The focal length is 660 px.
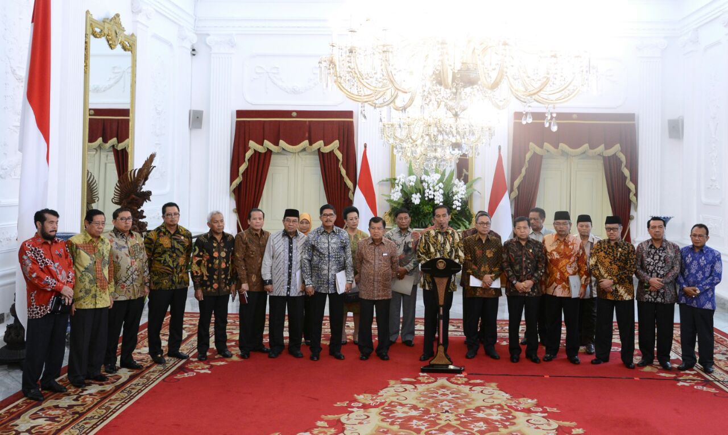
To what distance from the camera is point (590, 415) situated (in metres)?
4.37

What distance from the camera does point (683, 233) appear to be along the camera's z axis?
9.97 meters

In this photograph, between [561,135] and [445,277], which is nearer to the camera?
[445,277]

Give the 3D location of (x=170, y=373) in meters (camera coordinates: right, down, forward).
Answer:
(-1.53, 1.23, 5.26)

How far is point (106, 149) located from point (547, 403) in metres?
5.55

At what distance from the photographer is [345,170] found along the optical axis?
34.3 feet

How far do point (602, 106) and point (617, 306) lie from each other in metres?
5.55

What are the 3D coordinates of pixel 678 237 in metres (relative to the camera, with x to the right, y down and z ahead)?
(4.76, 0.30, 10.06)

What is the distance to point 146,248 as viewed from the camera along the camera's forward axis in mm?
5516

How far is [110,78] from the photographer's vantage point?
25.4 ft

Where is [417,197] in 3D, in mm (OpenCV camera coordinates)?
(766, -287, 9570)

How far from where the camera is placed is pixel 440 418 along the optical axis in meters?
4.29

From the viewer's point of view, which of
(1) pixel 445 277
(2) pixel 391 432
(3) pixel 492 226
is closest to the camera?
(2) pixel 391 432

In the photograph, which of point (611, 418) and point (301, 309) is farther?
point (301, 309)

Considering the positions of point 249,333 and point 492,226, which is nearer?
point 249,333

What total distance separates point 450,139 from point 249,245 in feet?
7.83

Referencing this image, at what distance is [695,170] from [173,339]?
781 cm

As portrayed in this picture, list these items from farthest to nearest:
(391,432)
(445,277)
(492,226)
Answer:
(492,226), (445,277), (391,432)

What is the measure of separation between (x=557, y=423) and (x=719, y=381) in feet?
5.95

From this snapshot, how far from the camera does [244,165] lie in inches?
412

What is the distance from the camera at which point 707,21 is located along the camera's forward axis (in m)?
9.29

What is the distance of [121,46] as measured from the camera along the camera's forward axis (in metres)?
7.98

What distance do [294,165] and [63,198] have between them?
14.4ft
